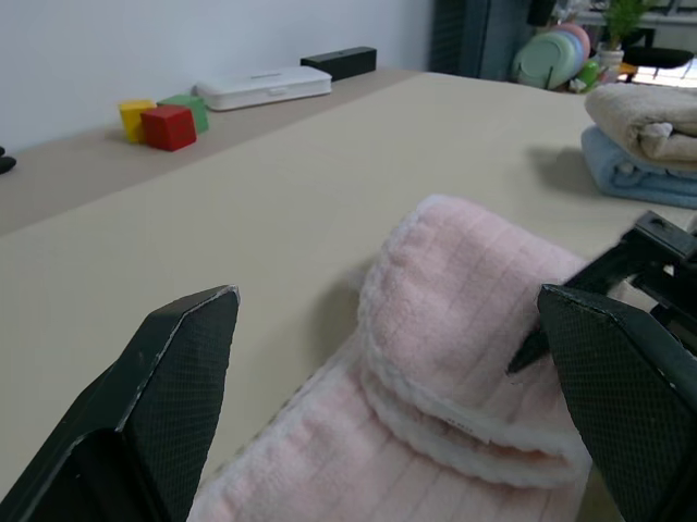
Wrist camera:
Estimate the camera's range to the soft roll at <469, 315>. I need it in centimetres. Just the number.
19.2
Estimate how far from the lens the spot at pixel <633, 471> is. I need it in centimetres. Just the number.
6.7
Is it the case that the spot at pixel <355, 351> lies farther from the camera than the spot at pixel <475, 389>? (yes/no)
yes
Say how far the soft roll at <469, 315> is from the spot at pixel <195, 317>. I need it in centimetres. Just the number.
14.2
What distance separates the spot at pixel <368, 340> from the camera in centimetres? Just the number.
19.4
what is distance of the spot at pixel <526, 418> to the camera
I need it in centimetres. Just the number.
17.1
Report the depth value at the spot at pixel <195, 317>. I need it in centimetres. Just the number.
7.8
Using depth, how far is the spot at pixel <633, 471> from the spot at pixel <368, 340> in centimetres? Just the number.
13.2
